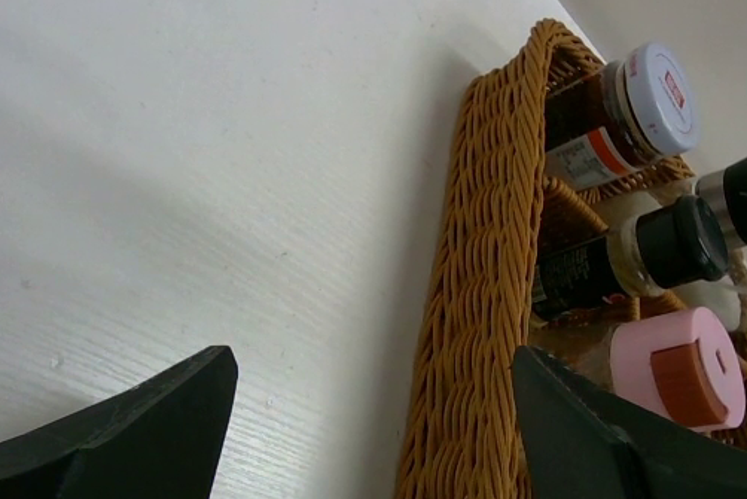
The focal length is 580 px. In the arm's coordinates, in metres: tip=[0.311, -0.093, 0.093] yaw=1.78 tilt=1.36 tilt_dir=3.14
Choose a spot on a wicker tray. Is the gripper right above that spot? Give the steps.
Wicker tray: pixel (462, 493)
Spot straight below the gripper: (217, 406)
Error right in the picture ≈ 0.079 m
Error up in the picture ≈ -0.029 m
Picture right, in the arm's axes = (cos(yaw), sin(yaw)) = (cos(1.78), sin(1.78)) = (-0.208, 0.978)
Picture up, in the arm's axes = (-sin(yaw), cos(yaw)) = (-0.978, -0.208)
Move = error right · picture right + error up · picture up = 0.079 · (-0.208, 0.978) + (-0.029) · (-0.978, -0.208) = (0.012, 0.083) m
New position = tip + move = (0.311, -0.093) + (0.012, 0.083) = (0.323, -0.010) m
Length of the move = √(0.012² + 0.083²) = 0.084 m
Lined up (within 0.02 m)? 0.084 ≥ 0.02, so no
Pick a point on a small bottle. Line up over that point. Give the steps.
Small bottle: pixel (670, 248)
Spot straight below the gripper: (217, 406)
Error right in the picture ≈ 0.151 m
Error up in the picture ≈ 0.073 m
Picture right, in the arm's axes = (cos(yaw), sin(yaw)) = (cos(1.78), sin(1.78)) = (-0.208, 0.978)
Picture up, in the arm's axes = (-sin(yaw), cos(yaw)) = (-0.978, -0.208)
Move = error right · picture right + error up · picture up = 0.151 · (-0.208, 0.978) + 0.073 · (-0.978, -0.208) = (-0.103, 0.132) m
New position = tip + move = (0.311, -0.093) + (-0.103, 0.132) = (0.208, 0.039) m
Length of the move = √((-0.103)² + 0.132²) = 0.167 m
Lined up to begin with (within 0.02 m)? 0.167 ≥ 0.02, so no
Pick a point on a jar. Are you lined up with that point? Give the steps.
Jar: pixel (627, 115)
Spot straight below the gripper: (217, 406)
Error right in the picture ≈ 0.159 m
Error up in the picture ≈ 0.155 m
Picture right, in the arm's axes = (cos(yaw), sin(yaw)) = (cos(1.78), sin(1.78)) = (-0.208, 0.978)
Picture up, in the arm's axes = (-sin(yaw), cos(yaw)) = (-0.978, -0.208)
Move = error right · picture right + error up · picture up = 0.159 · (-0.208, 0.978) + 0.155 · (-0.978, -0.208) = (-0.185, 0.123) m
New position = tip + move = (0.311, -0.093) + (-0.185, 0.123) = (0.126, 0.030) m
Length of the move = √((-0.185)² + 0.123²) = 0.222 m
Lined up (within 0.02 m)? 0.222 ≥ 0.02, so no
